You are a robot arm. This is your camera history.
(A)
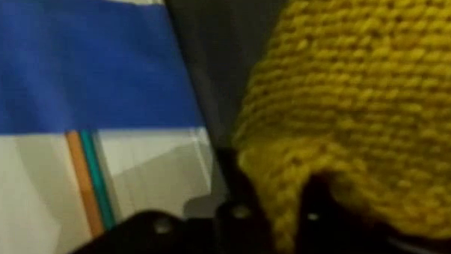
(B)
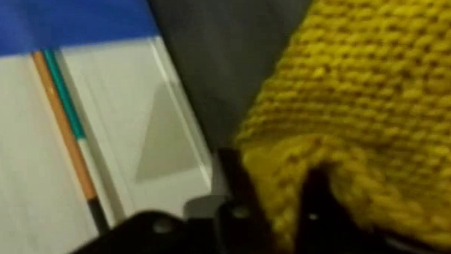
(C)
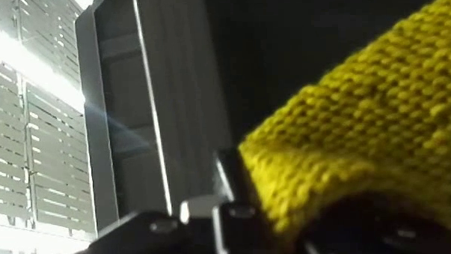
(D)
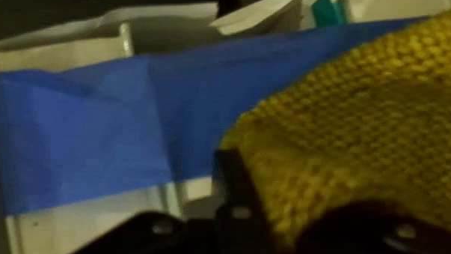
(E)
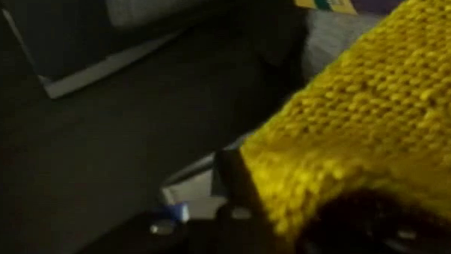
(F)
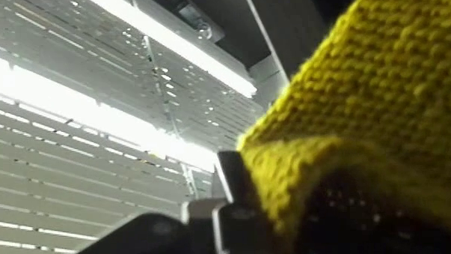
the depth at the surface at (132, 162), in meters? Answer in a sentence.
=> From the look of it, the surface at (132, 162) is 4.883 meters from the camera.
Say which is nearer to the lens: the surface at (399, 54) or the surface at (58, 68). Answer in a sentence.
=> Between the surface at (58, 68) and the surface at (399, 54), the nearer to the camera turns out to be the surface at (399, 54).
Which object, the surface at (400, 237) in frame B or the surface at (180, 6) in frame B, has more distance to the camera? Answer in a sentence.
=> Checking the surface at (400, 237) in frame B against the surface at (180, 6) in frame B, the farther from the camera turns out to be the surface at (180, 6) in frame B.
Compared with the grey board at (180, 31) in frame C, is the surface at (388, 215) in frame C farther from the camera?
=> no
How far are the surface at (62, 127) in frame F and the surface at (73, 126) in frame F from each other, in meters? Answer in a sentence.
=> distance from the surface at (62, 127) in frame F to the surface at (73, 126) in frame F is roughly 0.124 meters
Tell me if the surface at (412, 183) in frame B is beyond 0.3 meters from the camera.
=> no
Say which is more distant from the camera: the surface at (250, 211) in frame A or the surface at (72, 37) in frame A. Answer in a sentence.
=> When the surface at (250, 211) in frame A and the surface at (72, 37) in frame A are compared by camera distance, the farther is the surface at (72, 37) in frame A.
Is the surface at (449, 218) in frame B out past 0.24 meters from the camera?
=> no
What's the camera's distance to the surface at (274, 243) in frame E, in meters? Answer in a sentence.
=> From the lens, the surface at (274, 243) in frame E is about 0.110 meters away.
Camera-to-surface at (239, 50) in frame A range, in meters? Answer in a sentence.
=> The z-distance from the camera to the surface at (239, 50) in frame A is 0.179 meters.
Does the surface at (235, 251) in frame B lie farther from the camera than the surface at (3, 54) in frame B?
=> no
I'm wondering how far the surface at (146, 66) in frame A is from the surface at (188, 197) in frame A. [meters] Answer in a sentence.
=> The real-world distance between the surface at (188, 197) in frame A and the surface at (146, 66) in frame A is approximately 0.045 meters.
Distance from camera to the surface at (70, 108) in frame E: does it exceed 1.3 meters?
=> no
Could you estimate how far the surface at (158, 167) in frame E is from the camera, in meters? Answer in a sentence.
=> The range from the camera to the surface at (158, 167) in frame E is 0.524 meters.
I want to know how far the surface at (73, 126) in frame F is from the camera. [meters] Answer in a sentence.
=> From the lens, the surface at (73, 126) in frame F is about 4.468 meters away.
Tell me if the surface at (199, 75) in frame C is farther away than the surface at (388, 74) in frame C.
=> yes
